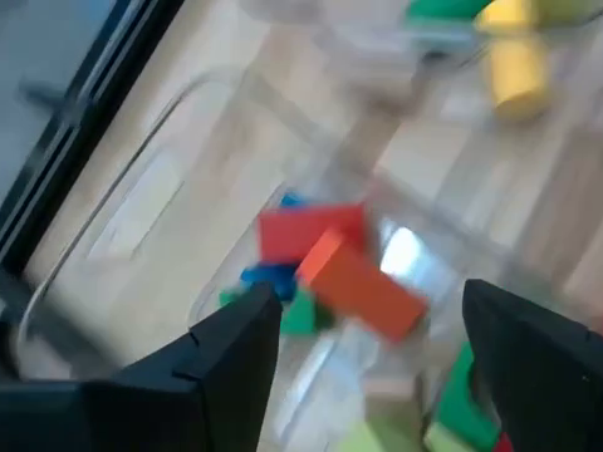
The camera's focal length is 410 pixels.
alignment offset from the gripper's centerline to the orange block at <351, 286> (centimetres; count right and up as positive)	[-0.1, -4.8]
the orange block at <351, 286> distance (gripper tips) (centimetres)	10.9
